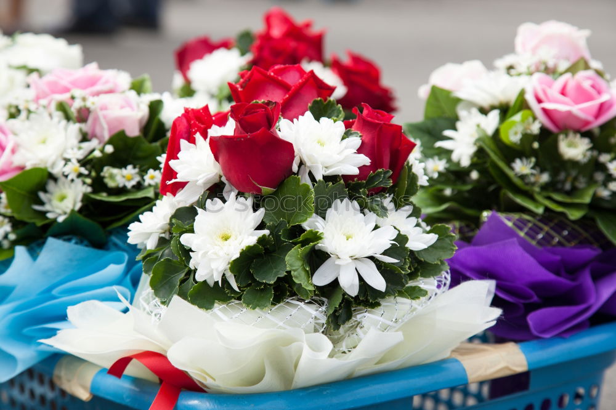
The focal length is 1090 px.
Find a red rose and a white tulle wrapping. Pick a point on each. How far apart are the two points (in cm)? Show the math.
Red rose: at (281, 87), depth ~ 73.1 cm
White tulle wrapping: at (270, 345), depth ~ 66.1 cm
Offset in the image plane ~ 16.5 cm
Depth offset = 73.1 - 66.1 = 7.0 cm
Distance = sqrt(offset in the image plane**2 + depth offset**2) = sqrt(16.5**2 + 7.0**2) = 17.9 cm
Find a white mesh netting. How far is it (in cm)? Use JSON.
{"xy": [318, 313], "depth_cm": 66.5}
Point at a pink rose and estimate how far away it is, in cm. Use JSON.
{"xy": [77, 81], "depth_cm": 87.8}
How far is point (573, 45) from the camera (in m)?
0.94
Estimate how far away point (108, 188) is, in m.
0.83
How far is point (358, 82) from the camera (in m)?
1.05
